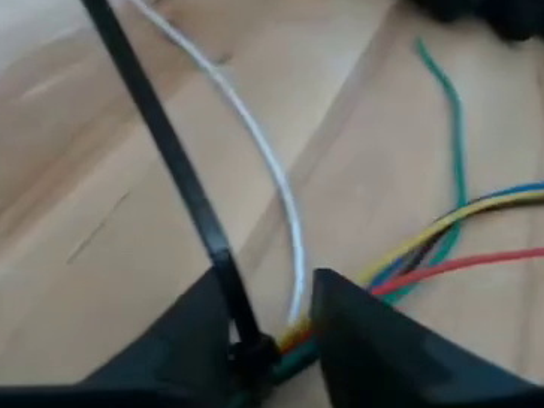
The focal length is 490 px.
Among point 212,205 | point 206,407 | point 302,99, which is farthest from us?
point 302,99

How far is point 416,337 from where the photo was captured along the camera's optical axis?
0.244ft

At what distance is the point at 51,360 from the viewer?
0.326ft

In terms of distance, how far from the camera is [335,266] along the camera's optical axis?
0.139 meters

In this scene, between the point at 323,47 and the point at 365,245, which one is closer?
the point at 365,245

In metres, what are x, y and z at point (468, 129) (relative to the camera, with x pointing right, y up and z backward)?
(0.082, 0.031, -0.211)

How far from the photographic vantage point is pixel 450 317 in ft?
0.455

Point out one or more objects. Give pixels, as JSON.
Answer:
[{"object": "cables", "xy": [453, 236]}]

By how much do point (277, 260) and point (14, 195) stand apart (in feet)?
0.244

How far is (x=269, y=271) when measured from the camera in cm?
13.2

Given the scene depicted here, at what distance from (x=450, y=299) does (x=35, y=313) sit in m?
0.112

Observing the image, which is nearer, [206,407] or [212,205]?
[206,407]

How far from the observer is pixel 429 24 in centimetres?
28.2

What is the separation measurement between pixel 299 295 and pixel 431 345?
0.060m

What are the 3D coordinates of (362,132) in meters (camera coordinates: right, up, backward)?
(0.034, 0.027, -0.189)

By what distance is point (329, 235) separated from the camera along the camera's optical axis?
0.482ft

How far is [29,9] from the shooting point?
19.1 cm

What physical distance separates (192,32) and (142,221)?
4.43 inches
